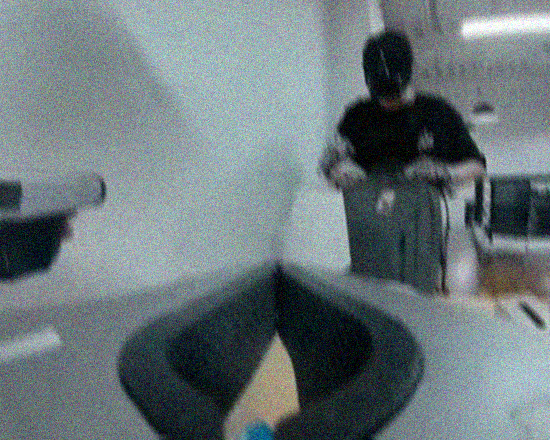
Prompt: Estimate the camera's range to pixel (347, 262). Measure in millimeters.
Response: 565

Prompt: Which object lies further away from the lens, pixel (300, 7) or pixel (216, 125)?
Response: pixel (300, 7)

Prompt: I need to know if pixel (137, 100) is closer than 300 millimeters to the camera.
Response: nope

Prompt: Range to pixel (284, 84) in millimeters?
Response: 899

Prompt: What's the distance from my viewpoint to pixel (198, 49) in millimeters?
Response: 542

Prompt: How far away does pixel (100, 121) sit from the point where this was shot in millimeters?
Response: 404

